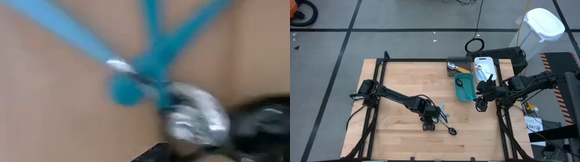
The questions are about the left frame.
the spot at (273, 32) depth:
160 millimetres
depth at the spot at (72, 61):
166 millimetres
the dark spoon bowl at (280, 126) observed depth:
138 millimetres
